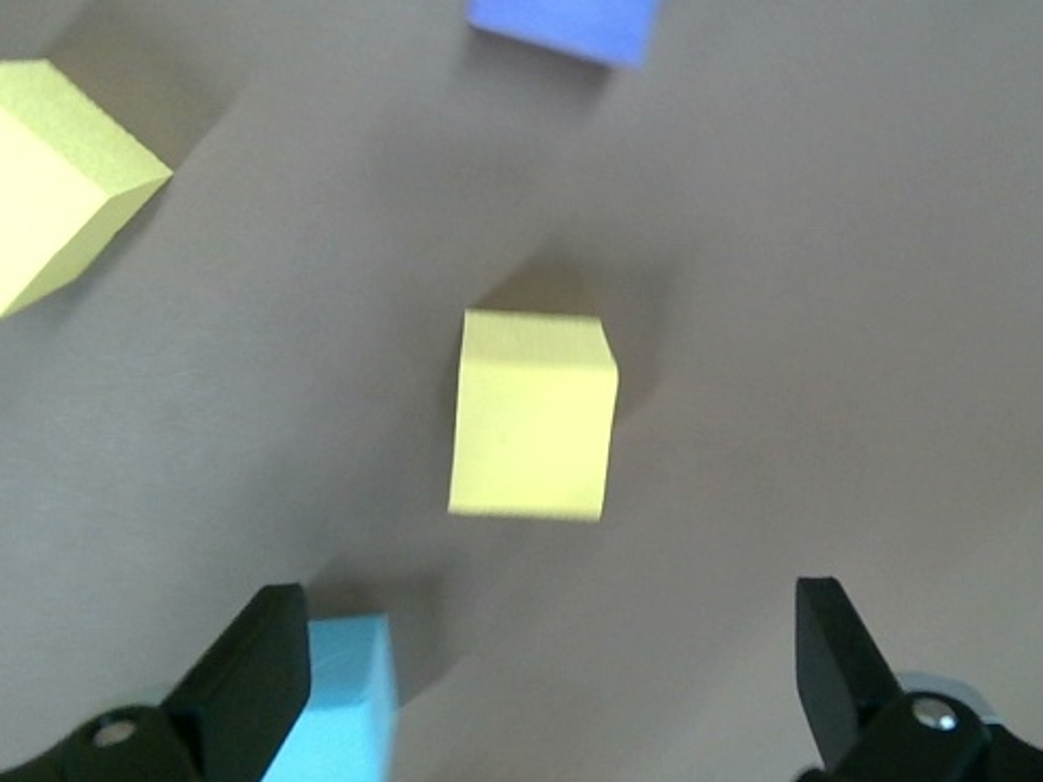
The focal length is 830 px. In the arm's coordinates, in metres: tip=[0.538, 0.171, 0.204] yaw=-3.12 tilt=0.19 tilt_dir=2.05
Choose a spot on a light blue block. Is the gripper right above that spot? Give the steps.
Light blue block: pixel (337, 748)
Where the gripper would land: (534, 291)
Offset right in the image: about -0.092 m
Offset up in the image: about -0.179 m
Image right, in the arm's axes = (cos(yaw), sin(yaw)) = (cos(-3.12), sin(-3.12)) = (-1.000, -0.022)
Image up, in the arm's axes = (-sin(yaw), cos(yaw)) = (0.022, -1.000)
Move = offset right * image right + offset up * image up = -0.092 * (-1.000, -0.022) + (-0.179) * (0.022, -1.000) = (0.088, 0.181) m
Target = tip + move = (0.538, 0.171) + (0.088, 0.181) = (0.626, 0.352) m
Length of the move = sqrt(0.088^2 + 0.181^2) = 0.201 m
Lined up (within 0.02 m)? 0.201 >= 0.02, so no
